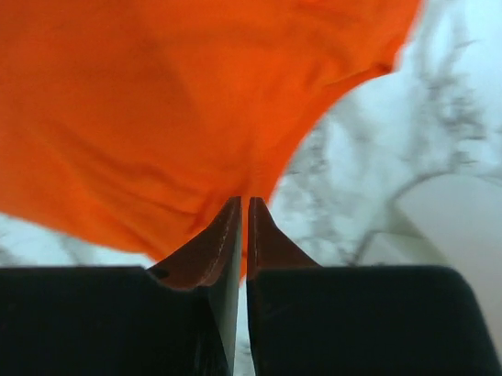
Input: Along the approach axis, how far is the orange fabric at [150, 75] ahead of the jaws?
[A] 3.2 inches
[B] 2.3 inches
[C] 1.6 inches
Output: A
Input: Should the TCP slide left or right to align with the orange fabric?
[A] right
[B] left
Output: B
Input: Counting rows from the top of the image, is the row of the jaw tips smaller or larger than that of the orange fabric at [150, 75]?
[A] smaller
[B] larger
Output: B
